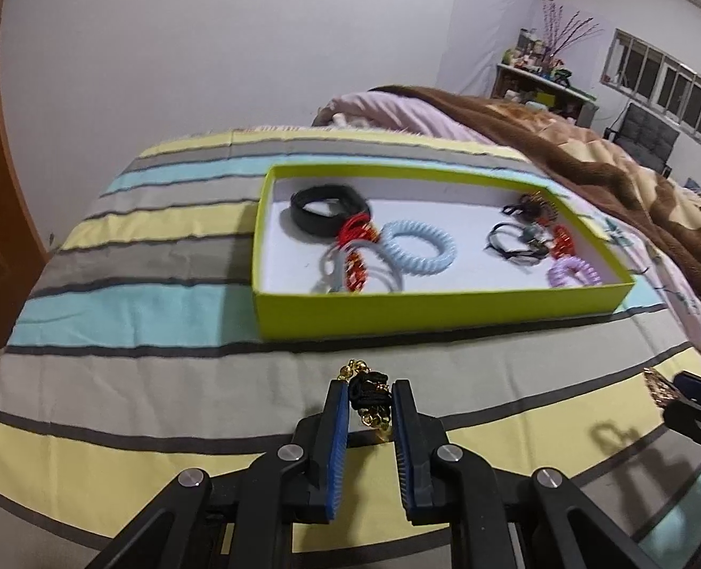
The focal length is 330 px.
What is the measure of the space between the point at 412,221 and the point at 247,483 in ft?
0.708

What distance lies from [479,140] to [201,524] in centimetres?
68.7

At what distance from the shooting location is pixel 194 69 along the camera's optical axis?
0.887 meters

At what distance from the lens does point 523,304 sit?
175 millimetres

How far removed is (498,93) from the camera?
2005mm

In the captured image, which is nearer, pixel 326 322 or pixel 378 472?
pixel 378 472

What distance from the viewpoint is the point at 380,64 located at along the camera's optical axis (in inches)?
53.22

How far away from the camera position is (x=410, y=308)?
0.161 metres

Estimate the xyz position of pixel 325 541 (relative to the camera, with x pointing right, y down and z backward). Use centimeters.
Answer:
(-1.2, 9.8, -9.8)

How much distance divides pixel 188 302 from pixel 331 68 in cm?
142.1

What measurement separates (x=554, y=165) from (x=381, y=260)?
64.5 cm

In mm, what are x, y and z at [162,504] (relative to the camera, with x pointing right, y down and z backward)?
(-44, 48, -53)

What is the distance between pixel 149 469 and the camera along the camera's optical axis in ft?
0.354

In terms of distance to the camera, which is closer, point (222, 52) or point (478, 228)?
point (478, 228)

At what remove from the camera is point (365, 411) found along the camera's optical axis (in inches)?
4.78

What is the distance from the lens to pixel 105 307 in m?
0.169

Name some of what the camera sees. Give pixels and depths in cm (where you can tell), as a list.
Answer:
- black-and-gold hair tie [368,393]
- brown blanket [669,209]
- lime-green tray [429,308]: 16.3 cm

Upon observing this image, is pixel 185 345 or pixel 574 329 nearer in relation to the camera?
pixel 185 345
